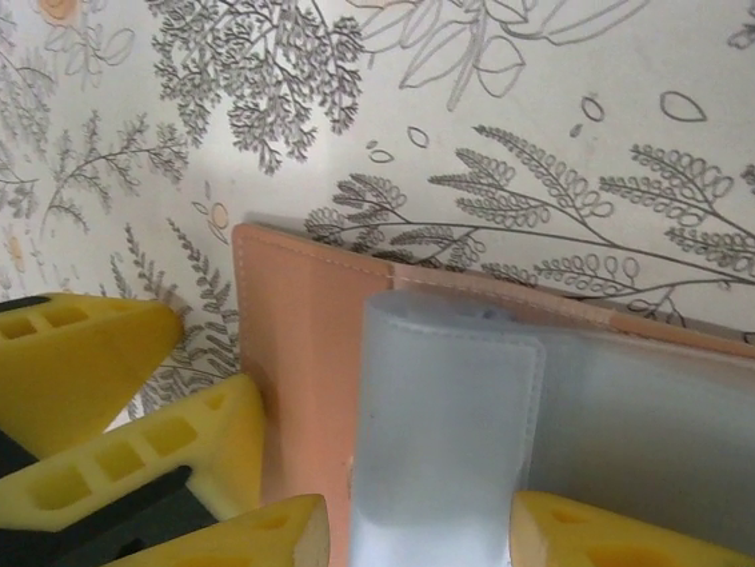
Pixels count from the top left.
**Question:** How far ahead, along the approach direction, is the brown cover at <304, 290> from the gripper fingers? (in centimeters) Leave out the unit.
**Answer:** 5.0

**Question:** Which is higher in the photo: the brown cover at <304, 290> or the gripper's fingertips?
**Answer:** the brown cover at <304, 290>

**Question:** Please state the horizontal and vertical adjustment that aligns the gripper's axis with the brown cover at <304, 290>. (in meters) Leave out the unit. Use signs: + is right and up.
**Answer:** (-0.027, 0.024)

